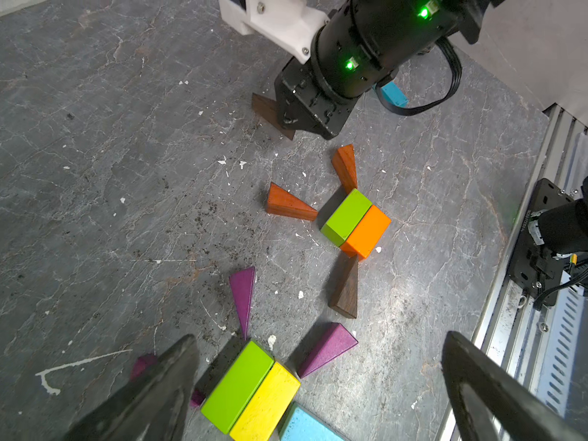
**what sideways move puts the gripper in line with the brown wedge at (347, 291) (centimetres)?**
2.8 cm to the right to line up with the brown wedge at (347, 291).

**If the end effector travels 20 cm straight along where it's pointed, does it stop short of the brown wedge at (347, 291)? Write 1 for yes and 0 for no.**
0

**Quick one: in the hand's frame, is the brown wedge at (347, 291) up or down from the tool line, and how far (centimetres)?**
The TCP, moving up or down in the tool frame to center on the brown wedge at (347, 291), needs to go 9.8 cm down.

